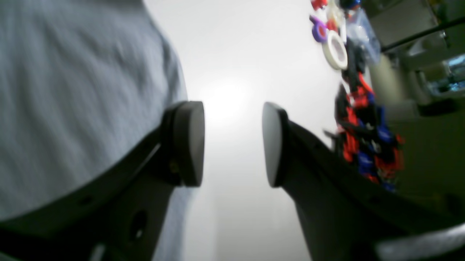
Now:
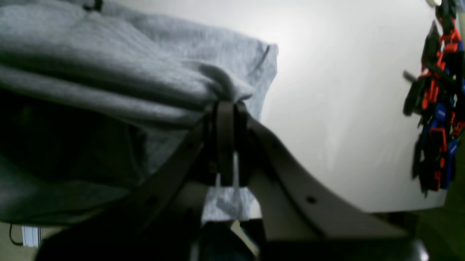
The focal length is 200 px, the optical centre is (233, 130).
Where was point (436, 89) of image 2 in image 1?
[352, 141]
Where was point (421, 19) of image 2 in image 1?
[328, 83]
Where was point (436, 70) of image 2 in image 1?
[348, 124]
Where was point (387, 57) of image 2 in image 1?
[307, 118]
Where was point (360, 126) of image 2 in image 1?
hidden
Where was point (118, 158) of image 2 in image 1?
out of view
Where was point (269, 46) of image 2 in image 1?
hidden
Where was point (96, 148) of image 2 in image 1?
out of view
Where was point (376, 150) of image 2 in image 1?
hidden
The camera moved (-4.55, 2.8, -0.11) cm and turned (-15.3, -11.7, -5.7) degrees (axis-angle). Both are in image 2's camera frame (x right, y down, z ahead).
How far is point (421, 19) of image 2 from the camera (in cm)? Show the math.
Match in image 1: (328, 83)
Lens distortion: too large to triangulate
Estimated depth ≈ 48.1 cm
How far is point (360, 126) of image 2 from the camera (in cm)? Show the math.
Match in image 1: hidden, so can't triangulate
Estimated depth ≈ 39.3 cm
